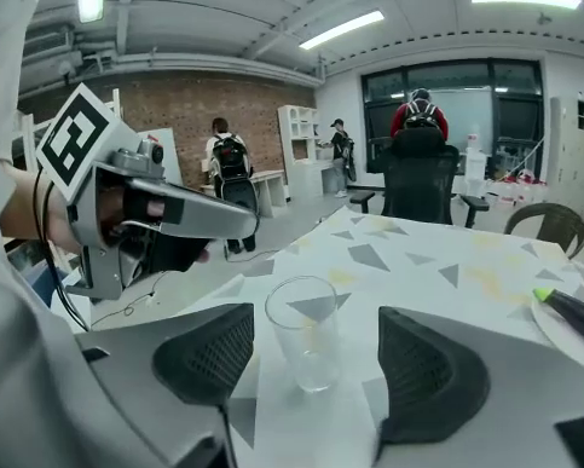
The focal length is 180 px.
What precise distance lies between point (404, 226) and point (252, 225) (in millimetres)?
478

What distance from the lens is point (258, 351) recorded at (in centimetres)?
23.6

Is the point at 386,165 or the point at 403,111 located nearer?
the point at 386,165

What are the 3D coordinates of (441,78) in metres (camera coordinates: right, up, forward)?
(2.601, 2.763, 1.918)

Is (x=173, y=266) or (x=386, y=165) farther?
(x=386, y=165)

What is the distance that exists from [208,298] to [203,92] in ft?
10.587

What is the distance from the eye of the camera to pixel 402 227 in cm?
47.1

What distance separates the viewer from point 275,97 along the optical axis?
3.062m

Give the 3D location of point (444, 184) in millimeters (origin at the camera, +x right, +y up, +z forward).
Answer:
(916, 289, 858)

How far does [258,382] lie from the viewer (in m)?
0.195

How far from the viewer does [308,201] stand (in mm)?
3534

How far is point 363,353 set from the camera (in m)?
0.203

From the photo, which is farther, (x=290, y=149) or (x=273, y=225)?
(x=290, y=149)

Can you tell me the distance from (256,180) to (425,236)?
2.591m

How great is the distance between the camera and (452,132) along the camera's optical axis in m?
2.211

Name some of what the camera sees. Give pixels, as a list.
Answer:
- clear glass (304, 331)

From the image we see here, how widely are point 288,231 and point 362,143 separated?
2586 millimetres

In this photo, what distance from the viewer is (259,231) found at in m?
2.596
